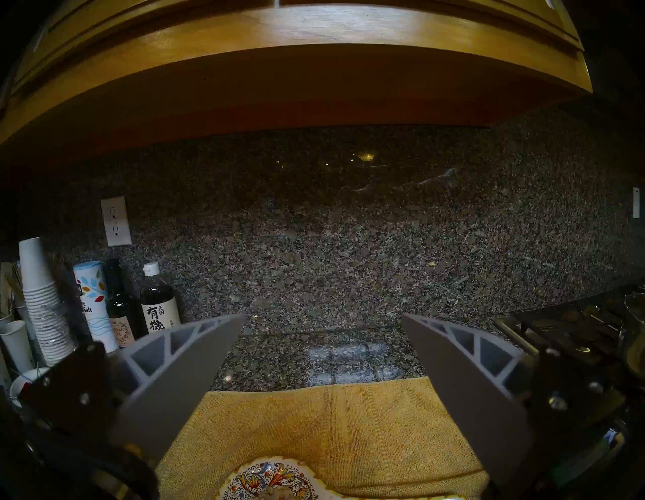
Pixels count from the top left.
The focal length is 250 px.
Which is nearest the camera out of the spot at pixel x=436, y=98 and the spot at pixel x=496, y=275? the spot at pixel x=436, y=98
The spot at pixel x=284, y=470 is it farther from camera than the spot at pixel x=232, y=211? no
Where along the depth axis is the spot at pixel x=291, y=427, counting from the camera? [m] around 0.318 meters
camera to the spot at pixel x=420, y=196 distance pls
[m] around 0.519 meters
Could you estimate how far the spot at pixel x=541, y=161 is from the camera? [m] around 0.510 meters
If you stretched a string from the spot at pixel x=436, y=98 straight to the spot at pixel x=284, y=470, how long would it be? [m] around 0.550 meters
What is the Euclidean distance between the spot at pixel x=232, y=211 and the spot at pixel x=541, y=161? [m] around 0.746 meters
